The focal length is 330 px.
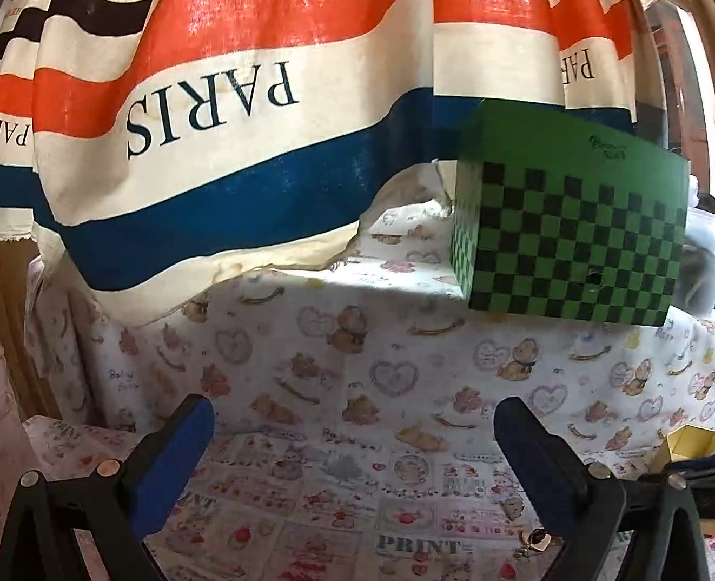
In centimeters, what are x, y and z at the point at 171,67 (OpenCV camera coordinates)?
(-10.5, -12.8, 13.5)

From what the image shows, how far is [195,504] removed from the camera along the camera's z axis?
187 millimetres

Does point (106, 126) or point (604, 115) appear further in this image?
point (604, 115)

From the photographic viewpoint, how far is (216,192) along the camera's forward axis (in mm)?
189

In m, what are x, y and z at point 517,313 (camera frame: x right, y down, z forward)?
(0.104, 0.014, 0.197)

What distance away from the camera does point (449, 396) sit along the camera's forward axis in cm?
24.1

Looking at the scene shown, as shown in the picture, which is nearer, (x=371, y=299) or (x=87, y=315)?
(x=371, y=299)

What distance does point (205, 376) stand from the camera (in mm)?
270

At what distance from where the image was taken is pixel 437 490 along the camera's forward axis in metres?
0.213

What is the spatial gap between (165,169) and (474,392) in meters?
0.263

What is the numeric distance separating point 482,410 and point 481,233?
0.143m

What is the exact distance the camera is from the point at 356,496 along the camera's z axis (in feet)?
0.682

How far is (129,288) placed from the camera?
21.0 centimetres

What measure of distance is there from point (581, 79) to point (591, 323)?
26.1 cm

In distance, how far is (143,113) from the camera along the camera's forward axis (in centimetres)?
14.0

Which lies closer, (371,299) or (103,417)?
(371,299)

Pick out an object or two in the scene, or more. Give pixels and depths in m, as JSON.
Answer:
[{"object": "green-and-black checkered box", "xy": [569, 243], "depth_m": 0.176}, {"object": "small gold-coloured trinket", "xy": [534, 540], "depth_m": 0.156}, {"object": "striped fabric marked PARIS", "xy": [223, 102], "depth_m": 0.165}]

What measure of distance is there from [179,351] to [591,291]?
337 millimetres
